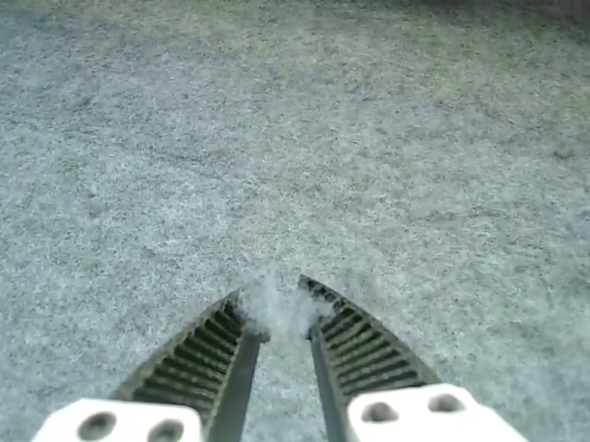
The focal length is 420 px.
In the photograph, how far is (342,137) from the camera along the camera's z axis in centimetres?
25.2

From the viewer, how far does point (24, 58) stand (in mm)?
296

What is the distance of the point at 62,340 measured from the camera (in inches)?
7.70

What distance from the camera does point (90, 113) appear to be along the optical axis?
268 mm

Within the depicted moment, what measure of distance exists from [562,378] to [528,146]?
0.131m

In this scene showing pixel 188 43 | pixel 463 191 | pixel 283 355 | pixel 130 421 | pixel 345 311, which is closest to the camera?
pixel 130 421

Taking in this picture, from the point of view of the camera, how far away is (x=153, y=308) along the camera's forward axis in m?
0.202

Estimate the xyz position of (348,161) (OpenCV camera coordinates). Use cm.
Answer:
(3.2, -3.6, 24.3)

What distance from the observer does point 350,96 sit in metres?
0.270

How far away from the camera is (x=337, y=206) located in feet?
0.747

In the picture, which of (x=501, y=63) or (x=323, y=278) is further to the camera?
(x=501, y=63)

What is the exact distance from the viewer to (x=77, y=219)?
0.749ft

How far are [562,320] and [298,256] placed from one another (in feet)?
0.418

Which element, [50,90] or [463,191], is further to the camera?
[50,90]

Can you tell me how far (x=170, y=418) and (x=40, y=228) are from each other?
19.6 centimetres

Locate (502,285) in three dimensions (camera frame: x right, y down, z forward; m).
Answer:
(0.101, 0.031, 0.203)

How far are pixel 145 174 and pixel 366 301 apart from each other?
14.5 centimetres

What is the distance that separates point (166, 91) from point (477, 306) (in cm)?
22.7

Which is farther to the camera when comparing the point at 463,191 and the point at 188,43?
the point at 188,43

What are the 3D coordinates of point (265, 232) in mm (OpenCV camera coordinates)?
(-16, 5, 221)

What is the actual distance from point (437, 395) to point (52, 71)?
0.318 meters

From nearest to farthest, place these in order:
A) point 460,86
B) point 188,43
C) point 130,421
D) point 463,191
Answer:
point 130,421 < point 463,191 < point 460,86 < point 188,43

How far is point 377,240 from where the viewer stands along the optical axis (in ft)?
0.711
